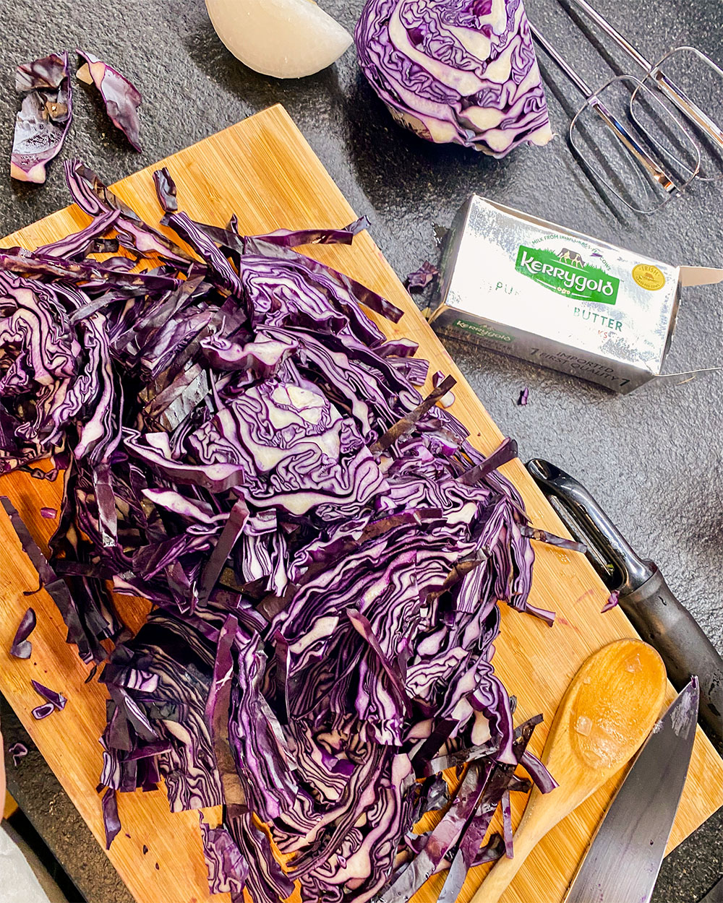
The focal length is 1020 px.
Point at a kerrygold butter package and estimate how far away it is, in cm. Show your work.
Location: (557, 295)
Edge pixels: (444, 260), (672, 331)
Size in the image = √((672 − 444)² + (331 − 260)²) = 239 px
Physical size ≈ 12.3 cm
Distance = focal length × physical size ÷ size in the image = 1020 × 12.3 ÷ 239 = 52.5 cm
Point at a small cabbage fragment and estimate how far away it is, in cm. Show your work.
Location: (40, 115)
Edge pixels: (29, 180), (53, 53)
Size in the image = √((53 − 29)² + (180 − 53)²) = 129 px
Physical size ≈ 6.7 cm
Distance = focal length × physical size ÷ size in the image = 1020 × 6.7 ÷ 129 = 53.0 cm
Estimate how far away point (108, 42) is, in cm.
54.4
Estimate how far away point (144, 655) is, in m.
0.461
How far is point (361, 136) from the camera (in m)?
0.559
